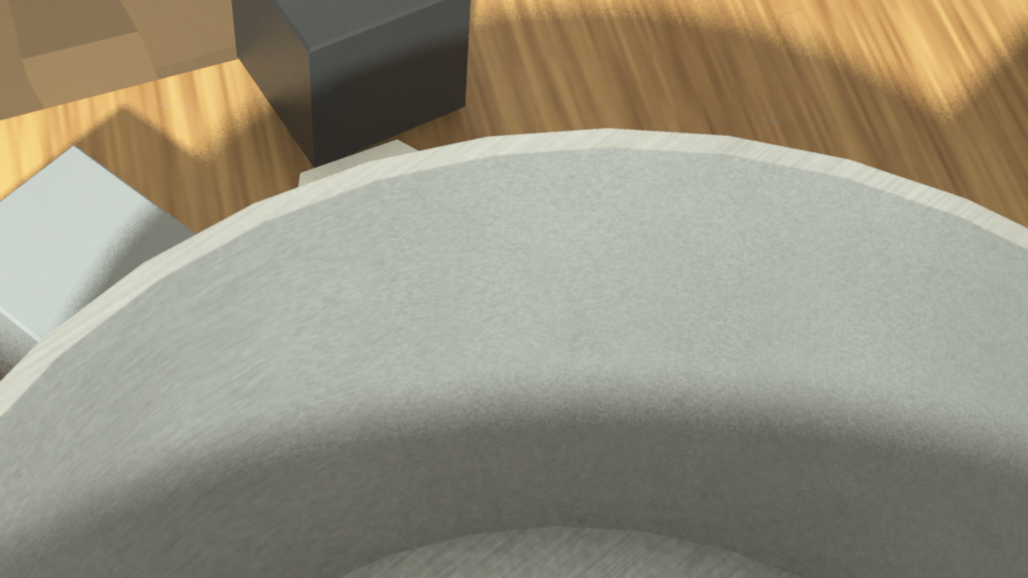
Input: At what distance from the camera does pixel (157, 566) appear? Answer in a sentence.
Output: Relative to the camera, pixel (157, 566) sits at a depth of 24.5 cm.
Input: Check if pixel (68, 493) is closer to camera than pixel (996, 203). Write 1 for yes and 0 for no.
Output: 1
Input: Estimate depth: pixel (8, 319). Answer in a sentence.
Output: Pixel (8, 319) has a depth from the camera of 27.9 cm.
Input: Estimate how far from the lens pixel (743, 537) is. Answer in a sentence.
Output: From where the picture was taken, pixel (743, 537) is about 28.7 cm away.
